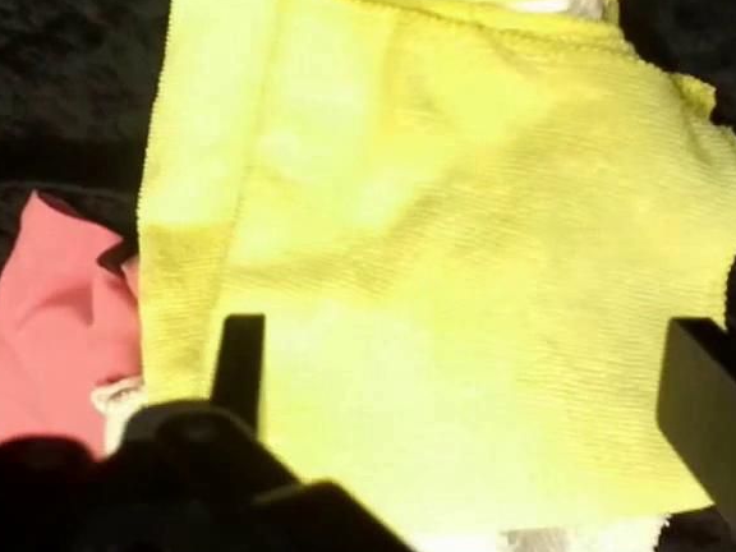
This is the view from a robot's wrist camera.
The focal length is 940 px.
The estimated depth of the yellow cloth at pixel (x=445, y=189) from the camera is 27.0 cm.
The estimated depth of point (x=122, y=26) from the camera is 30.8 cm.
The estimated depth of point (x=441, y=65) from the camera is 26.8 cm.
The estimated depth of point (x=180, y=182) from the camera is 30.3 cm.
